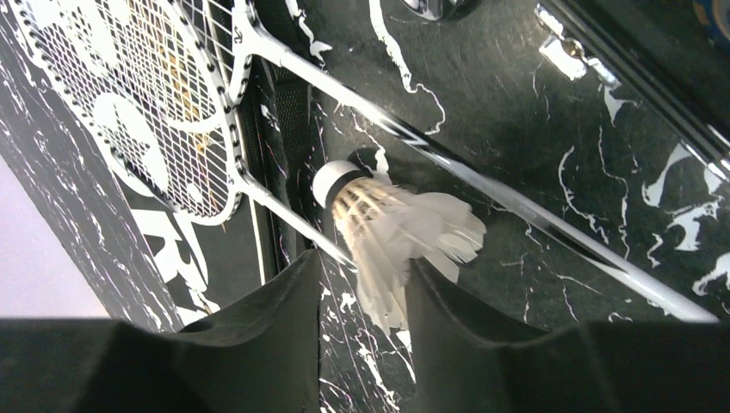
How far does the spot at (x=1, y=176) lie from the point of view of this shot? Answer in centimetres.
65.9
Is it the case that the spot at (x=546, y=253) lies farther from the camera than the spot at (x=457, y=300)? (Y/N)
Y
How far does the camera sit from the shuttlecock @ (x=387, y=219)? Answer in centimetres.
15.0
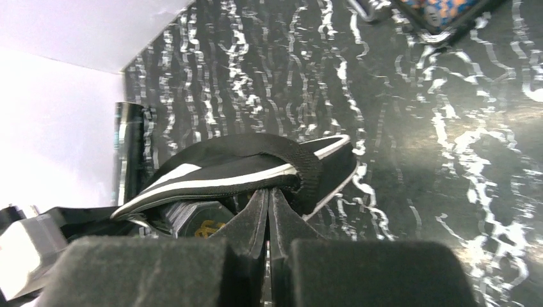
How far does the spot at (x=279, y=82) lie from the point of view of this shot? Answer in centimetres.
50.8
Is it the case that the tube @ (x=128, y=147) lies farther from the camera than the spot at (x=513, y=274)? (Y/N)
Y
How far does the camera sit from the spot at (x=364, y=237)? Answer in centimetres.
40.3
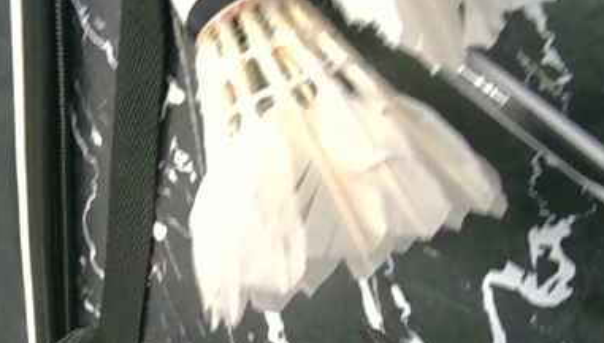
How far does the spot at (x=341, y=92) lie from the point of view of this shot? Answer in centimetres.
12.5
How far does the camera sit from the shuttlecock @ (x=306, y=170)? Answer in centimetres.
11.9
